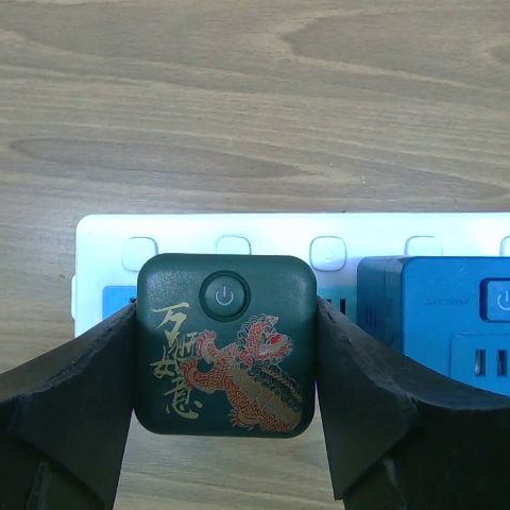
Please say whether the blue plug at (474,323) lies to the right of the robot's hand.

Yes

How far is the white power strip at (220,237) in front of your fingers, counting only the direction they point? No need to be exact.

Approximately 0.05 m

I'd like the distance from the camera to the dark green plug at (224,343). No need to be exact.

Approximately 0.13 m

